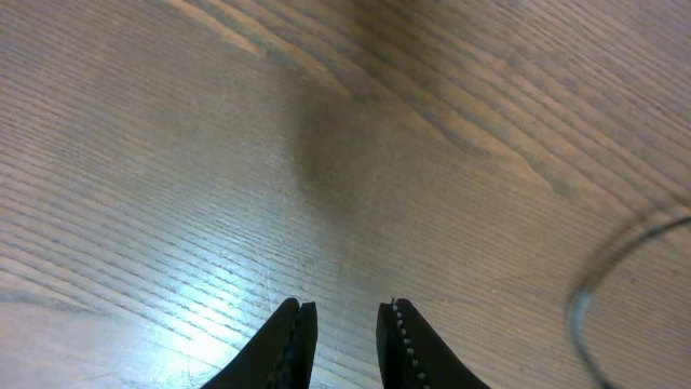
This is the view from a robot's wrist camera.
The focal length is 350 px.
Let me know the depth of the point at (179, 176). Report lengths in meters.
The camera is 0.212 m from the point at (179, 176).
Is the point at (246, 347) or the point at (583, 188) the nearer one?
The point at (246, 347) sits closer.
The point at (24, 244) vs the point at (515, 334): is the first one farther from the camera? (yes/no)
no
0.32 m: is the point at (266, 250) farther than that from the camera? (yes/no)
no
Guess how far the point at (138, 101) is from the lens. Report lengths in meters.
About 0.207 m.
